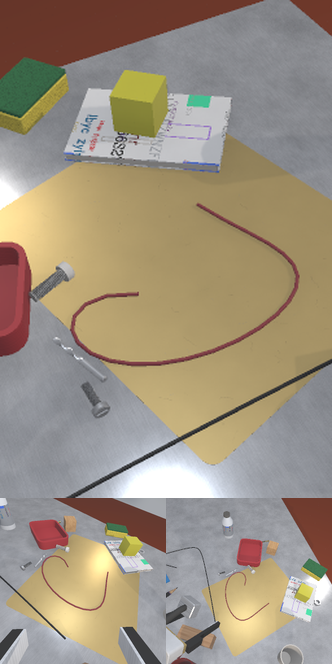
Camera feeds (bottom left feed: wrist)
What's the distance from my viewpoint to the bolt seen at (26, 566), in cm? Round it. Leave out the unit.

27

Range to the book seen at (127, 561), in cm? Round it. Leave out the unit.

36

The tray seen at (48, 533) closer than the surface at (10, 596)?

No.

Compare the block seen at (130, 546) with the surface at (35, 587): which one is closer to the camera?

surface at (35, 587)

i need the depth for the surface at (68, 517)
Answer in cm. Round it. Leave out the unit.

41

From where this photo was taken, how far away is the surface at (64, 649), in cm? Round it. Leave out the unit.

19

